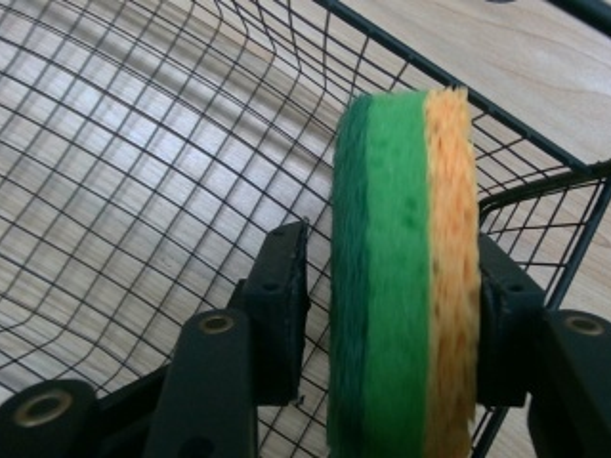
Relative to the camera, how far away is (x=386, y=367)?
6.6 cm

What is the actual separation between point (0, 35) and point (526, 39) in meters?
0.230

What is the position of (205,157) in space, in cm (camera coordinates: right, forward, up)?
(-4.2, 17.8, 3.0)

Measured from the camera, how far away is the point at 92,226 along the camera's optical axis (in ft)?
0.570

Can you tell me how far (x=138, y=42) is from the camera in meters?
0.181

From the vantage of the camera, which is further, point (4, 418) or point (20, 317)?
point (20, 317)

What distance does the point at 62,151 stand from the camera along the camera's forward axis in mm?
177

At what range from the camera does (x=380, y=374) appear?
6.7 centimetres

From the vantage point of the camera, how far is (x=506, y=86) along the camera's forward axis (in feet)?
0.608

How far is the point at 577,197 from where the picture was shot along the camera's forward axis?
0.182 m

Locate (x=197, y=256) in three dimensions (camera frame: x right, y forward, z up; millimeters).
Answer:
(-44, 174, -11)

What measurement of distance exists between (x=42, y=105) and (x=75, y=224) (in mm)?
51

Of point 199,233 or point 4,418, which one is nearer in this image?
point 4,418

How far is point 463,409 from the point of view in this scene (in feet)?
0.221

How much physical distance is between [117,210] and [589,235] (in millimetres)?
166

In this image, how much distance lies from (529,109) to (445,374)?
0.164m

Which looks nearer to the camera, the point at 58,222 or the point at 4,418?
the point at 4,418

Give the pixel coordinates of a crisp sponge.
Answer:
(405, 277)
